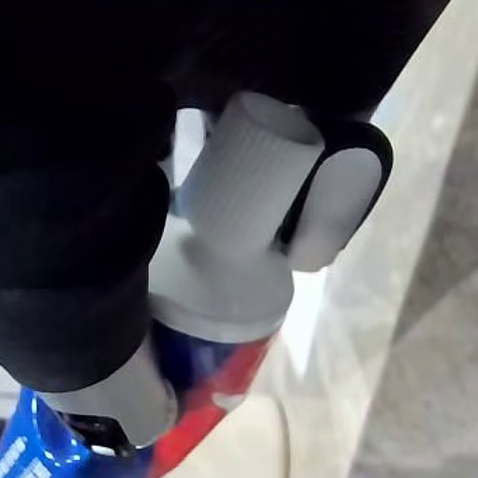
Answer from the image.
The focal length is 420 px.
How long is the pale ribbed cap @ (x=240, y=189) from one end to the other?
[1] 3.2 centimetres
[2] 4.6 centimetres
1
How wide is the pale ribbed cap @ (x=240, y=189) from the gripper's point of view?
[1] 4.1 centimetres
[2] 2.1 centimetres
2
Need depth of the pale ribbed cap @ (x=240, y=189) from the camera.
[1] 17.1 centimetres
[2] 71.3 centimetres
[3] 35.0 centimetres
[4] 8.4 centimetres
4
